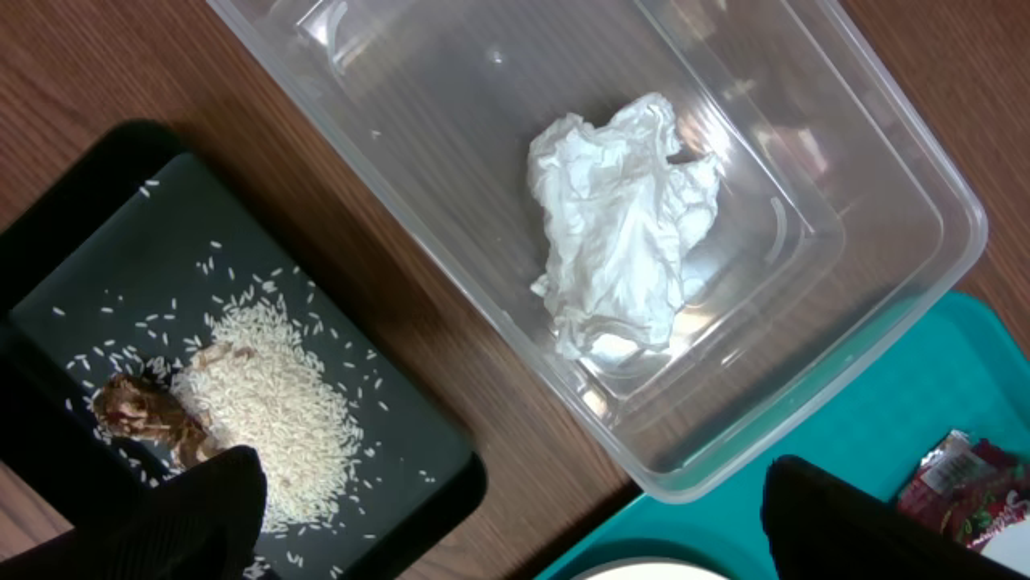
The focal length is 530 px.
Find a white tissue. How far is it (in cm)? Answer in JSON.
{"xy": [628, 202], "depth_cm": 26.1}
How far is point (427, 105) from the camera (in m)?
0.299
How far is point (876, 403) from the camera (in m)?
0.330
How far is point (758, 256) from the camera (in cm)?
31.7
